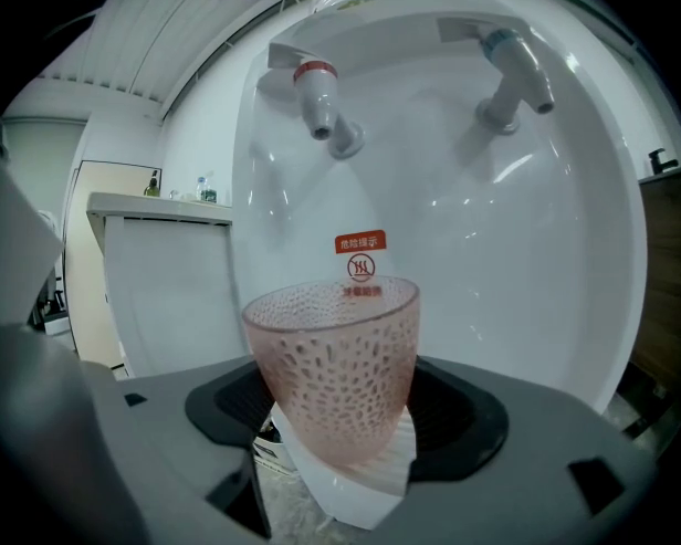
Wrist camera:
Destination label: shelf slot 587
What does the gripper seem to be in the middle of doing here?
Holding a cup at a water dispenser
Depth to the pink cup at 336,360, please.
4.9 centimetres
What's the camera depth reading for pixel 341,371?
5.0 centimetres
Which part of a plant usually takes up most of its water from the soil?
The roots
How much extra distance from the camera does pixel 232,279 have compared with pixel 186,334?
17.0 centimetres
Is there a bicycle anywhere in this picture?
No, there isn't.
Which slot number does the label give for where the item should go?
The label says it should go in shelf slot 587.
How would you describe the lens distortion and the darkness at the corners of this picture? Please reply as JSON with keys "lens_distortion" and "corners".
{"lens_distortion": "strong, fisheye-like", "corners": "dark"}
